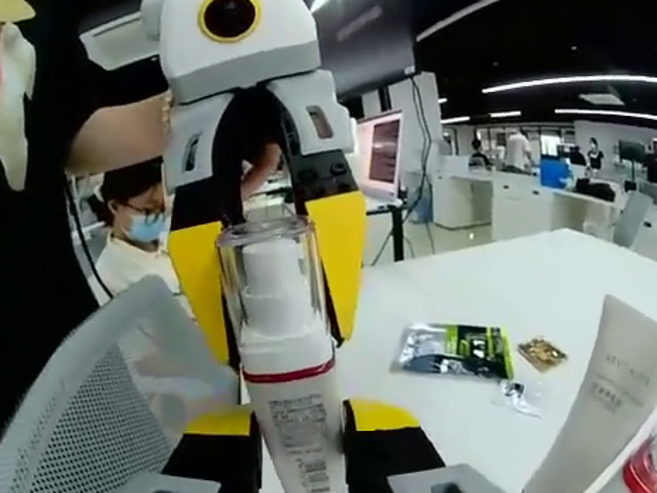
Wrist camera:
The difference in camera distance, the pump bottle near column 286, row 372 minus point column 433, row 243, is -311.5cm.
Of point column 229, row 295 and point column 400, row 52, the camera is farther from point column 400, row 52.
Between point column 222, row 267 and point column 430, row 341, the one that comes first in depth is point column 222, row 267.
